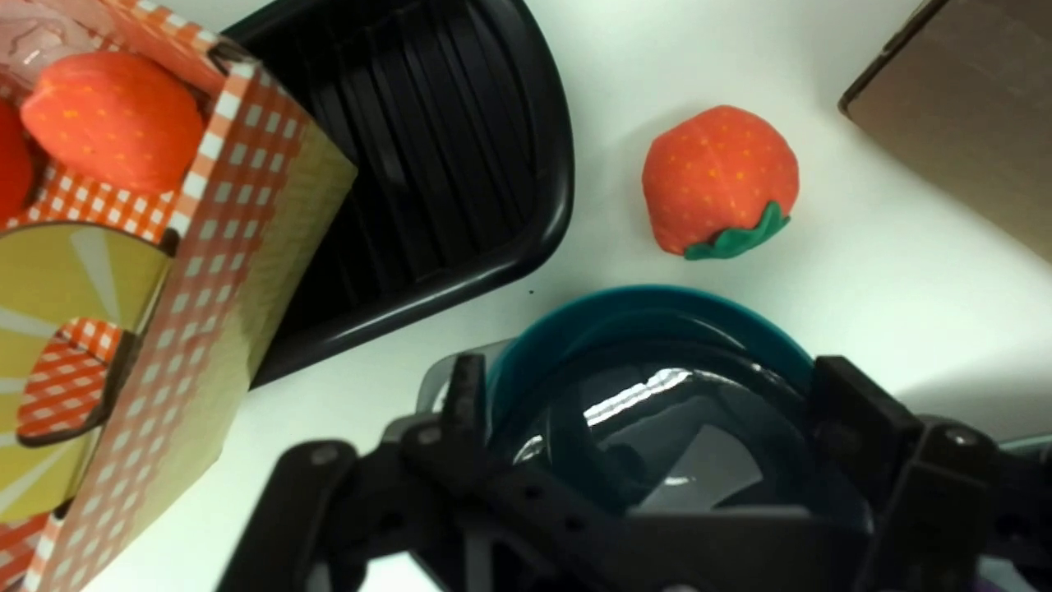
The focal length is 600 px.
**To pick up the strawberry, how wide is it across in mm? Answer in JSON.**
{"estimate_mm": 54}

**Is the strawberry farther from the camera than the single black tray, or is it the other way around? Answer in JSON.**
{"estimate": "single black tray"}

